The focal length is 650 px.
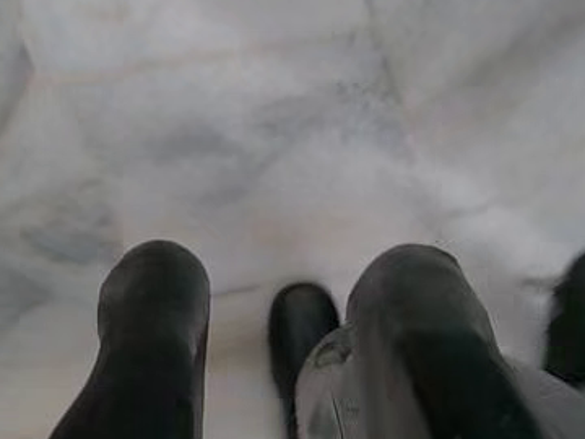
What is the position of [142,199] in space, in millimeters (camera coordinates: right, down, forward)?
(-134, -18, 577)

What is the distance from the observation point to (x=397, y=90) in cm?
60.1

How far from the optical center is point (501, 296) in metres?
0.625

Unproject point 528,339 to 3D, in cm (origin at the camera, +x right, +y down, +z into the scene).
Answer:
(22.2, 11.3, 62.7)

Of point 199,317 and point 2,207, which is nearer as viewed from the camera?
point 199,317

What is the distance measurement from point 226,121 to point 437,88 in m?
0.190

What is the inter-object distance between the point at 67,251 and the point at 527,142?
1.396 ft

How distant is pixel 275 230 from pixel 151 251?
1.604 ft

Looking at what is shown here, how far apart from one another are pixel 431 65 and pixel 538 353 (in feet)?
0.936

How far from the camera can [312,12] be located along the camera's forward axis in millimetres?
595

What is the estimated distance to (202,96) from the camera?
58.2cm

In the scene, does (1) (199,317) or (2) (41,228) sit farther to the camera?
(2) (41,228)

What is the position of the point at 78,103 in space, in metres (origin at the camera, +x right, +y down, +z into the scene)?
(-0.189, -0.103, 0.571)

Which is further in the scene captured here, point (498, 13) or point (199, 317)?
point (498, 13)

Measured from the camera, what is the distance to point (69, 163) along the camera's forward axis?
57.0 centimetres

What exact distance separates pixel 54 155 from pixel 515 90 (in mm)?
416

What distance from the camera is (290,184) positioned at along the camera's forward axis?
0.589 m

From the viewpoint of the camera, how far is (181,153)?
580 mm

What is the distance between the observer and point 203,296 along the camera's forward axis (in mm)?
94

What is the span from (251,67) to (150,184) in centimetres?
13.7

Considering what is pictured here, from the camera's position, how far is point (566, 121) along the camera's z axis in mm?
616
